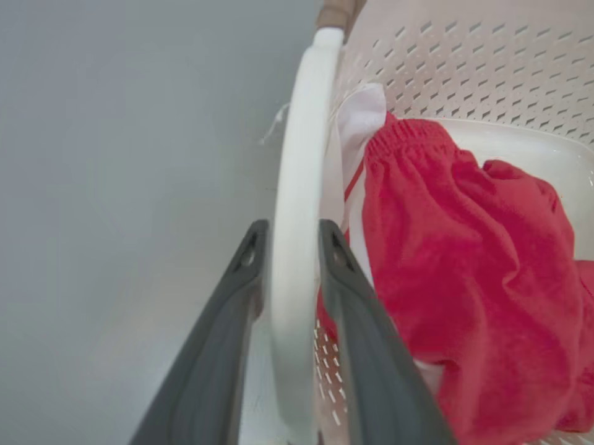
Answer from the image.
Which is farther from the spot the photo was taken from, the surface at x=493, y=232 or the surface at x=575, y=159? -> the surface at x=575, y=159
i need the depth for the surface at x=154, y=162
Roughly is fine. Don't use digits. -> twenty-two centimetres
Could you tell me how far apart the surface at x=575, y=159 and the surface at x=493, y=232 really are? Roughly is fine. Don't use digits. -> seventeen centimetres
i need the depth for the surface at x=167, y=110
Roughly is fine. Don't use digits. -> twenty-three centimetres
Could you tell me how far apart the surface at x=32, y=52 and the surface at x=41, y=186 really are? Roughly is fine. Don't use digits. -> eleven centimetres
